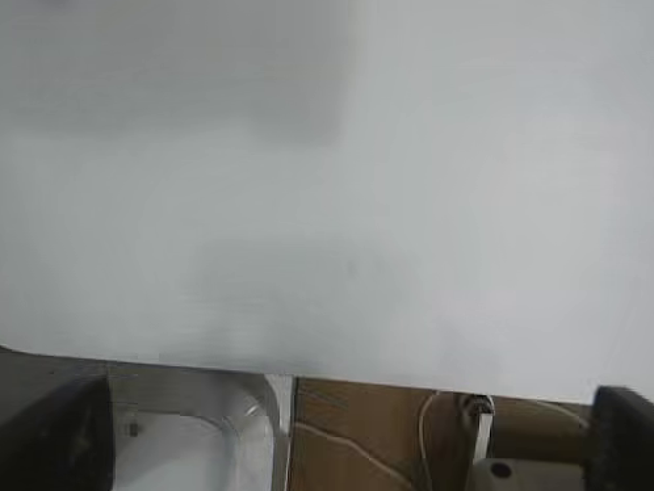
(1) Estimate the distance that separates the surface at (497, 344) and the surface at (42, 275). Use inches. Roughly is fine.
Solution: 8
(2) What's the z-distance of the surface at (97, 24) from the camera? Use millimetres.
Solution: 257
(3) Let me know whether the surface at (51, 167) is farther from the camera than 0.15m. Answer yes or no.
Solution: yes
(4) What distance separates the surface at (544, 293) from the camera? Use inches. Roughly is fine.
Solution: 11
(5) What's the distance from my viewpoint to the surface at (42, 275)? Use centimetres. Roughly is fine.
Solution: 29
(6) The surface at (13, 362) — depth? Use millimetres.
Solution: 299
